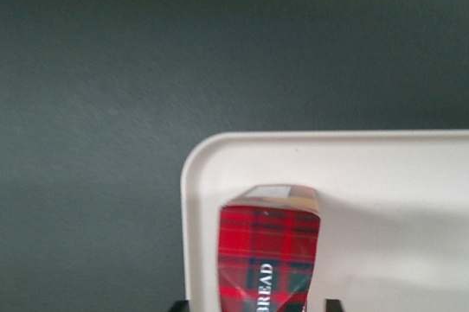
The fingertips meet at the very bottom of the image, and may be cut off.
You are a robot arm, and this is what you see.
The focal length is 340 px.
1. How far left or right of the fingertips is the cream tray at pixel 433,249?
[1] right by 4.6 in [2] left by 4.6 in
[1]
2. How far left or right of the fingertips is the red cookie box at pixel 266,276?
Right by 0.3 in.
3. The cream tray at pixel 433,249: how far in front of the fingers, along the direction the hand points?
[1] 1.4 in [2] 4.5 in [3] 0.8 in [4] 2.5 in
[4]
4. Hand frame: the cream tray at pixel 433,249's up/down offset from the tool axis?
Up by 0.4 in.
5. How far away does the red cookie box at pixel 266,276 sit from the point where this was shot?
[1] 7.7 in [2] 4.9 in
[2]
